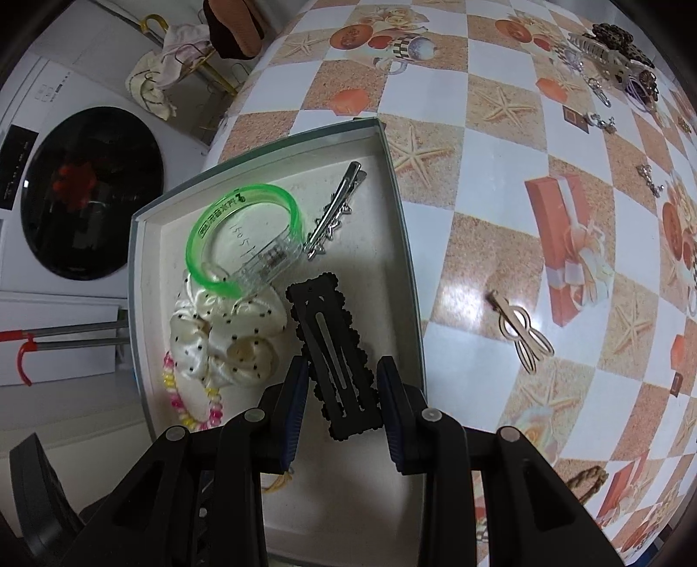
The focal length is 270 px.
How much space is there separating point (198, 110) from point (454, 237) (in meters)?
1.263

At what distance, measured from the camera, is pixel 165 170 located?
0.653 meters

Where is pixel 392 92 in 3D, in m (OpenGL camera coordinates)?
(0.038, 0.152, -0.153)

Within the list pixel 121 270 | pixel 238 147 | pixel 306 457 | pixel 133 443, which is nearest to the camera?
pixel 306 457

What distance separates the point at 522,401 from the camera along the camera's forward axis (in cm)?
12.5

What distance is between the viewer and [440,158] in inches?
5.68

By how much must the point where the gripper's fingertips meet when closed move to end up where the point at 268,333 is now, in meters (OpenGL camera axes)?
(-0.040, 0.018, -0.009)

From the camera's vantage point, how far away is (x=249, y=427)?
0.237 feet

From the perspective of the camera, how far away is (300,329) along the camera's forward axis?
13.2 centimetres

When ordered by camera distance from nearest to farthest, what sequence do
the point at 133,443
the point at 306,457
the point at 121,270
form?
the point at 306,457 → the point at 133,443 → the point at 121,270

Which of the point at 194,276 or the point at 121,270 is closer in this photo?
the point at 194,276

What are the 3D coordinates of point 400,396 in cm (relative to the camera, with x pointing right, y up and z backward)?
(2.1, -3.6, -9.1)

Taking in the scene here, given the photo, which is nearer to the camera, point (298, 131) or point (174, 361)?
point (174, 361)

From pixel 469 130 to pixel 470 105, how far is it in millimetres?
25

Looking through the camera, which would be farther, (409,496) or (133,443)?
(133,443)

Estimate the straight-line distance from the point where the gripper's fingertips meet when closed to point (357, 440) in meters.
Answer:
0.054

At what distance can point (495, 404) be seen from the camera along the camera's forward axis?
0.130m

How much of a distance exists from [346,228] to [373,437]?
12.6 centimetres

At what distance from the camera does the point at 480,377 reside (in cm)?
13.4

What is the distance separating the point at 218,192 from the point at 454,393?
0.206m

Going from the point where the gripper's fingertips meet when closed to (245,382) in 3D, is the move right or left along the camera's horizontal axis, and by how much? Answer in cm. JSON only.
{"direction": "left", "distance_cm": 5.7}

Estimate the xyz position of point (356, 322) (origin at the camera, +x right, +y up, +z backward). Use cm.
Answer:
(0.9, -1.4, -15.0)

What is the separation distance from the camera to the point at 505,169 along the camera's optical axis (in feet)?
0.433

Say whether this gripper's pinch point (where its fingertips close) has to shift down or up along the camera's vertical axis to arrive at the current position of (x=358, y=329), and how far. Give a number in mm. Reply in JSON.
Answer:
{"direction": "up", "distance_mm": 19}

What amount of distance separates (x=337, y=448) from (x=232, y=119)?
27.7 centimetres

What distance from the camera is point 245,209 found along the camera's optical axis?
17.2cm

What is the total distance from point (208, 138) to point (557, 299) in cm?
127.9
